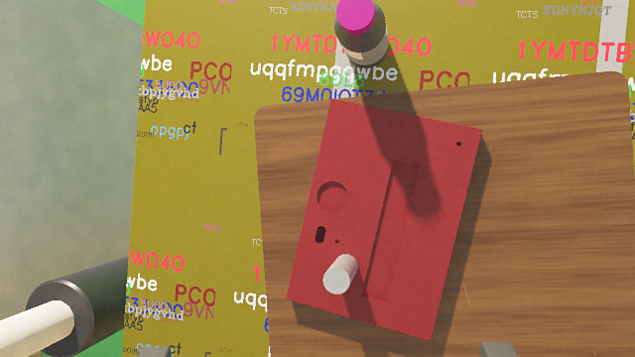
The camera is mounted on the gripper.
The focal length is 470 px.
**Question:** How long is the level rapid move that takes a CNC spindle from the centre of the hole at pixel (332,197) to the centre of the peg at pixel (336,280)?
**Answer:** 7.0 centimetres

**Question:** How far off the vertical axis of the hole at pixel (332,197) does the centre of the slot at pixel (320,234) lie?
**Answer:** 4.0 centimetres

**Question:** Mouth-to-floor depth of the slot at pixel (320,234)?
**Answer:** 1.1 centimetres

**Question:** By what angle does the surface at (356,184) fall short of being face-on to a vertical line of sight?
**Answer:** 0 deg

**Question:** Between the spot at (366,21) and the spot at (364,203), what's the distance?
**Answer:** 17.5 centimetres

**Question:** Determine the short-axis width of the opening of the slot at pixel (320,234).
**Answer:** 0.9 centimetres

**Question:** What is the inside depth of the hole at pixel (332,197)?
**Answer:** 0.4 centimetres

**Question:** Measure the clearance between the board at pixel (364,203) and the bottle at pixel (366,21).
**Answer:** 3.8 centimetres

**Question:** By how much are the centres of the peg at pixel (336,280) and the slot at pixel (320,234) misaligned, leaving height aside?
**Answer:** 4.0 centimetres

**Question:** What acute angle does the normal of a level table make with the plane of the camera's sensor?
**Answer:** 79 deg

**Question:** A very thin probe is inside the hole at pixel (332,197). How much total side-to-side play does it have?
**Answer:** 3.2 centimetres

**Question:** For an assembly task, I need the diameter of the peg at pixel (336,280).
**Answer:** 2.3 centimetres

